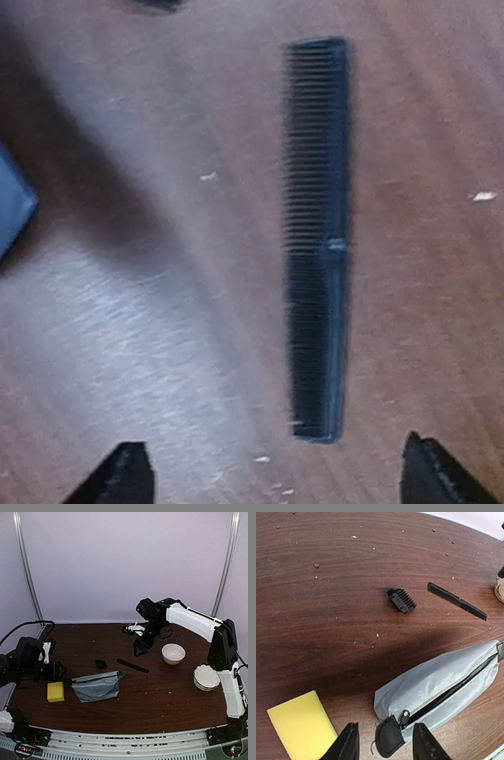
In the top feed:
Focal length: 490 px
### how far do I still have to push forward to be even with the slim black comb near 318,240
I need it in centimeters.
Roughly 11.0 cm

### Give the lateral move that would center the gripper on the slim black comb near 318,240. I need it in centimeters.
1.8 cm to the right

